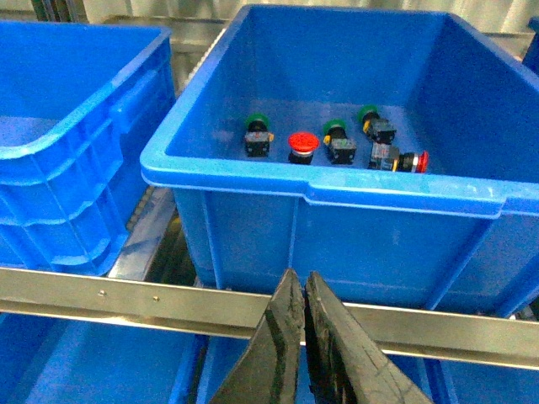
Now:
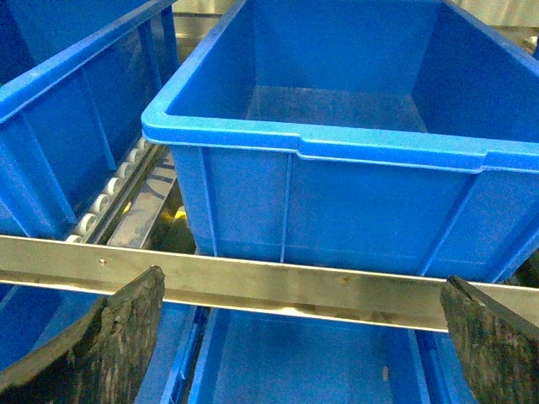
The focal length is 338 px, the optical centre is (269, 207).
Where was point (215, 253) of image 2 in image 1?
[217, 283]
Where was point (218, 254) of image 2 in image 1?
[221, 284]
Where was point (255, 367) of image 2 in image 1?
hidden
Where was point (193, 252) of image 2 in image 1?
[193, 279]
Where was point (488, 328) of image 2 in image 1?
on the gripper
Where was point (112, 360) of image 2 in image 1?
on the gripper
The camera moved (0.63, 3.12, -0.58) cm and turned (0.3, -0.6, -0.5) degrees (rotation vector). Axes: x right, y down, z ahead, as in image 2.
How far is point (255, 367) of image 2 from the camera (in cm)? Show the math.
Same point in image 1: hidden, so can't triangulate
Depth by eye ≈ 77.9 cm
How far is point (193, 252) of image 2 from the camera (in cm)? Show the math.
Same point in image 1: (193, 279)
Lens distortion: small
Corrected for the turn = (193, 279) rotated by (-0.3, 0.6, 0.5) degrees = (196, 280)
Shift in y = 280 - 252 = 28 px
Pixels from centre = 280 - 207 = 73 px
Depth = (focal length × move down - pixels from centre × move ahead) / shift = (338 × 3.12 - 73 × (-0.58)) / 28 = (1054.56 - (-42.34)) / 28 = 1096.9 / 28 = 39.2 cm
